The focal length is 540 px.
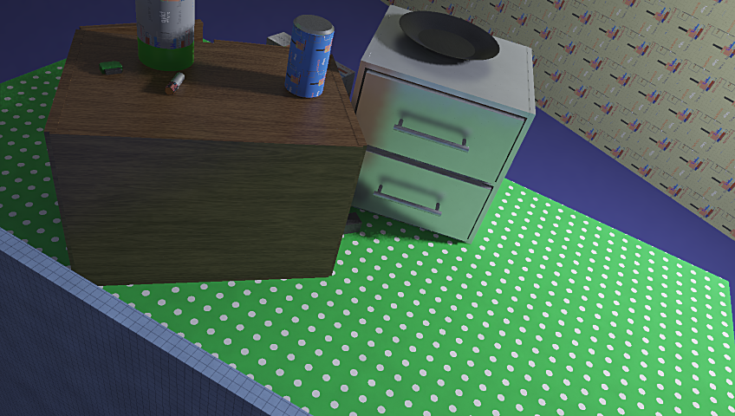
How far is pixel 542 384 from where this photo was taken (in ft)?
3.23

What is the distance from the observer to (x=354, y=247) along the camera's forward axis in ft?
3.73

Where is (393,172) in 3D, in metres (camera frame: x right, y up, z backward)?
(0.053, 0.073, -1.135)

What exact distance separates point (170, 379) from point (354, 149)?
17.79 inches

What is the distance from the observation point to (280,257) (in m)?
0.99

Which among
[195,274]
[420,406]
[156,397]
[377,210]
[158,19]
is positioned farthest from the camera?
[377,210]

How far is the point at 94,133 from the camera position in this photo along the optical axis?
29.00 inches

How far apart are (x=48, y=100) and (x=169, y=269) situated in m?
0.63

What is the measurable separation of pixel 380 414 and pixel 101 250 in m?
0.52

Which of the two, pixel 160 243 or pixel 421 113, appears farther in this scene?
pixel 421 113

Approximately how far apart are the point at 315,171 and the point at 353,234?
0.32 m

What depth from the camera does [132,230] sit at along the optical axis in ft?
2.83

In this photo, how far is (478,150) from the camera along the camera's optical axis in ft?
3.48

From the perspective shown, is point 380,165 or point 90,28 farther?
point 380,165

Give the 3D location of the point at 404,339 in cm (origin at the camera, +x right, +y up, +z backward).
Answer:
(6.7, -23.9, -99.1)

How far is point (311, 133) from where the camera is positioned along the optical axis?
0.85m

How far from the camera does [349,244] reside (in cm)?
113.9

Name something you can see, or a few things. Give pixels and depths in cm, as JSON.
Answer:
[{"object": "plate", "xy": [449, 35], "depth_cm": 117.9}, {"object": "can", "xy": [308, 55], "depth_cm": 86.7}, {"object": "battery", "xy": [174, 83], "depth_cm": 84.5}, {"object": "plug", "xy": [111, 68], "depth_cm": 84.5}]
